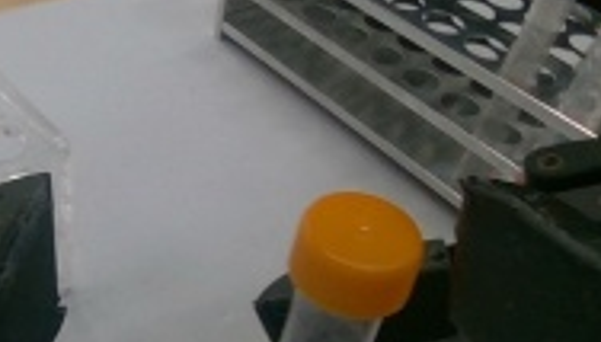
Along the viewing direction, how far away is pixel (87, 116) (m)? ~0.344 meters
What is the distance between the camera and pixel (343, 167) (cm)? ~35.5 centimeters
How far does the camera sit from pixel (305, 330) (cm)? ~12.7 centimeters
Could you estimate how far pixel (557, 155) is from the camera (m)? ~0.155 meters
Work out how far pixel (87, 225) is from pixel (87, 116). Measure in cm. ~7.8 centimeters
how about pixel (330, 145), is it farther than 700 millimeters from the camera no
